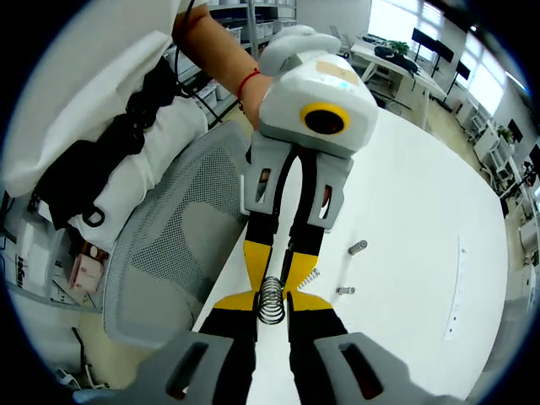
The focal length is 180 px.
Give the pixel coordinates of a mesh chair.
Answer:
(168, 261)

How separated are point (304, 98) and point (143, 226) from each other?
0.916 ft

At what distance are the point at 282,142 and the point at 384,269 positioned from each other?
1.067 ft

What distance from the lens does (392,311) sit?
25.4 cm

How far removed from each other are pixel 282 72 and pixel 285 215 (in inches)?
11.35

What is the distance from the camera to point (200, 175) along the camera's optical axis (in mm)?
295

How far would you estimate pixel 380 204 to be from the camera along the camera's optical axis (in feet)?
1.180

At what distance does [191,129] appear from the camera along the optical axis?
246 millimetres

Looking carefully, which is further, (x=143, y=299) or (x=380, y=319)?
(x=380, y=319)

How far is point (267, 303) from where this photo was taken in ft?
0.341

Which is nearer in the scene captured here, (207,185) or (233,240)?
(207,185)

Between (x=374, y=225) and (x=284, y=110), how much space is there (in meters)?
0.337

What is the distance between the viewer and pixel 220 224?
0.353 meters

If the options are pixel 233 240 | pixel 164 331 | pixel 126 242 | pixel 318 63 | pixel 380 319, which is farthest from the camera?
pixel 233 240

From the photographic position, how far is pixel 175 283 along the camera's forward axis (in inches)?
10.63

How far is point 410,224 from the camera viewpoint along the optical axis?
333 millimetres

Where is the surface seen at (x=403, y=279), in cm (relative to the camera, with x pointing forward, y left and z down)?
(28.1, -27.7, 15.0)

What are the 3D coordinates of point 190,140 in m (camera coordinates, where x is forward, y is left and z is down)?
(0.258, 0.139, -0.114)
